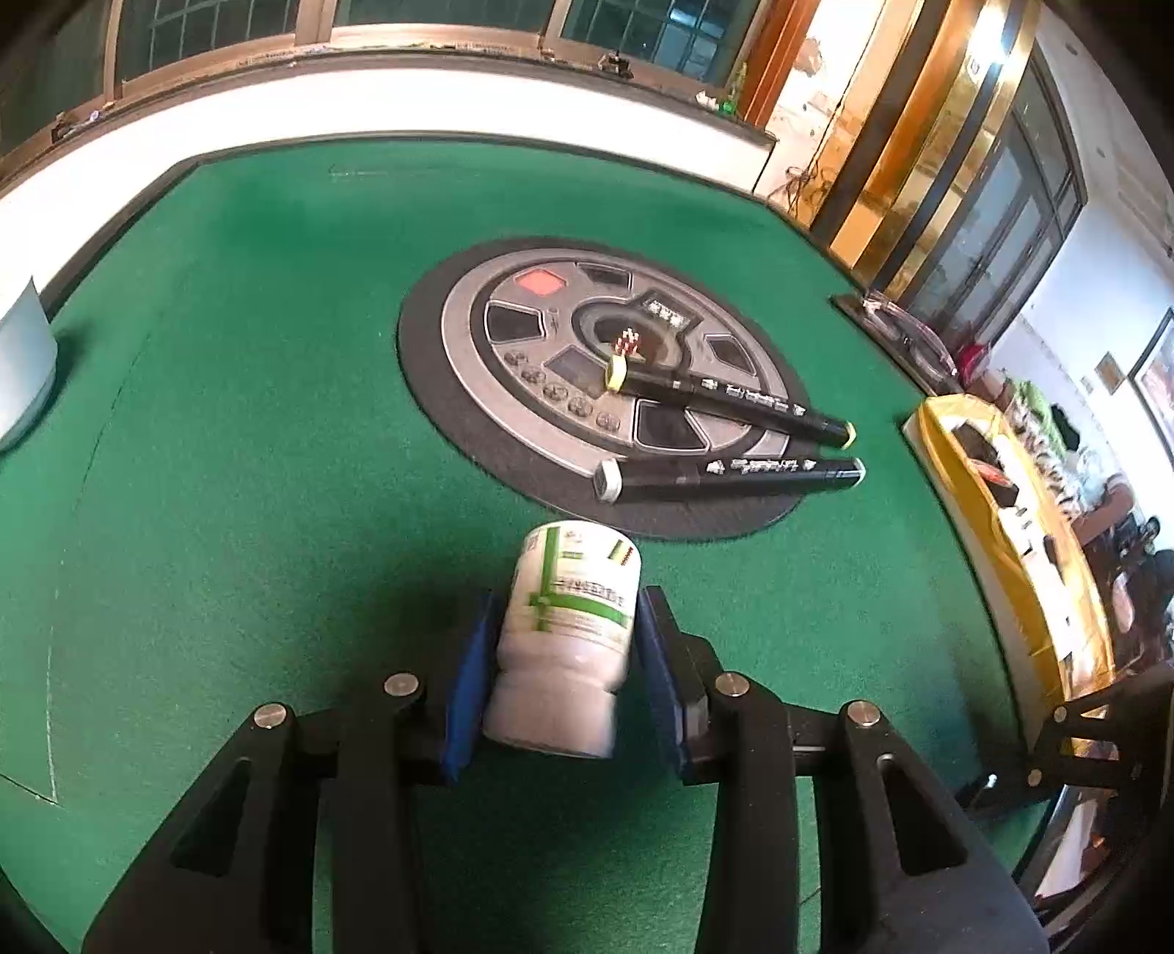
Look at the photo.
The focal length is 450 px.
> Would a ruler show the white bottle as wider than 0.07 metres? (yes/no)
No.
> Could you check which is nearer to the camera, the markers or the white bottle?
white bottle
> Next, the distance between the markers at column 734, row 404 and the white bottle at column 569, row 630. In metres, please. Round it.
0.14
